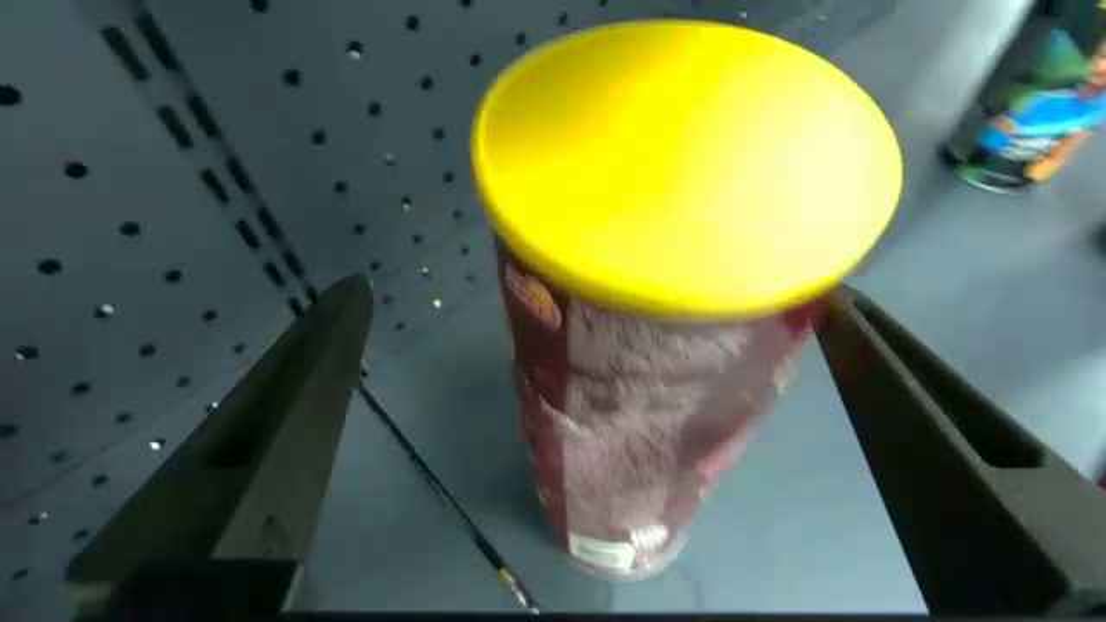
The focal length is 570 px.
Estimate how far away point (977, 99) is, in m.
0.354
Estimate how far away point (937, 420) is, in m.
0.088
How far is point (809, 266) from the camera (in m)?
0.087
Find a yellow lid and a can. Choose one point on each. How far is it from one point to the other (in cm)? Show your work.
Yellow lid: at (688, 158), depth: about 9.9 cm
Can: at (654, 128), depth: about 10.3 cm
Difference across the image: about 0.8 cm
Depth difference = 10.3 - 9.9 = 0.4 cm
Total distance = sqrt(difference across the image^2 + depth difference^2) = sqrt(0.8^2 + 0.4^2) = 0.9 cm
